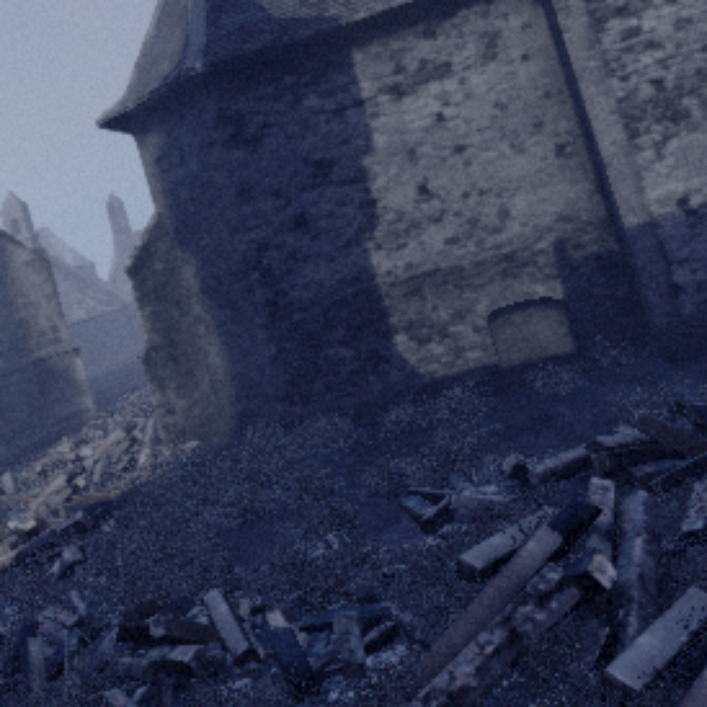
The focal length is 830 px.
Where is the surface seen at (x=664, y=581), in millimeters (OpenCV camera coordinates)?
(2204, 1571, 6756)

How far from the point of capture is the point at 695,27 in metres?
13.2

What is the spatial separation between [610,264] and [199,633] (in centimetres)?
981

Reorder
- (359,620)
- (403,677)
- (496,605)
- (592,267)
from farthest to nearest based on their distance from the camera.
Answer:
(592,267) > (359,620) > (496,605) > (403,677)

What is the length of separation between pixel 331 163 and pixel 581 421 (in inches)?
237

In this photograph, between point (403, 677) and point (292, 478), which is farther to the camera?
point (292, 478)

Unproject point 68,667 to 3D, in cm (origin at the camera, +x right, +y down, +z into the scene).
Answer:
(-262, 276, 782)

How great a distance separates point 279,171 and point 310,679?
9.77 m

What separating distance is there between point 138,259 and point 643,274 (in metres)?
9.75

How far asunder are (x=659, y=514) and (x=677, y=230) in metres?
7.53

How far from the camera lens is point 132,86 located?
54.8 ft

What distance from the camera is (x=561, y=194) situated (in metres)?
14.6

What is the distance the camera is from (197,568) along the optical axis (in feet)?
31.3

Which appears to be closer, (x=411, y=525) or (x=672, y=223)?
(x=411, y=525)

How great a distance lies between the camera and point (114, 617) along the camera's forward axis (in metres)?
9.05

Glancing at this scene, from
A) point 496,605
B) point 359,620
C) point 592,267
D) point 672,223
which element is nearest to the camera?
point 496,605

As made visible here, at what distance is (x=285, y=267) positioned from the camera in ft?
49.6

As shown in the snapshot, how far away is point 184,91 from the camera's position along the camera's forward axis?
50.2 ft

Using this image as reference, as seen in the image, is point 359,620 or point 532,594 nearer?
point 532,594

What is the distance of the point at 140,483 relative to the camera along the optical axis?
14050 mm

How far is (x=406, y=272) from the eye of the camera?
589 inches

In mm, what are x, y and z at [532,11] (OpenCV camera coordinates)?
(3093, -5976, 13983)

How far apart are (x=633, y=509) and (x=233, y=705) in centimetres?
364
